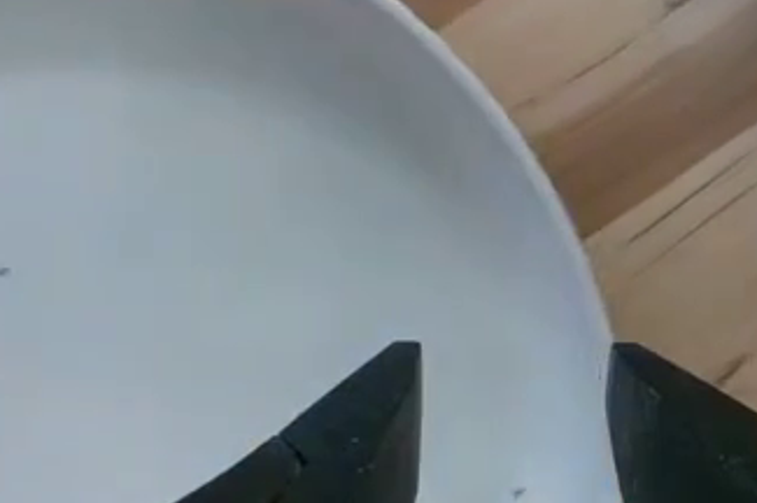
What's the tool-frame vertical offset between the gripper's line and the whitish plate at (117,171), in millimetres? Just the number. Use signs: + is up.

+22

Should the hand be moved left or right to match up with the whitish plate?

left

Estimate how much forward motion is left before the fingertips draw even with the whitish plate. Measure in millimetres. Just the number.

33

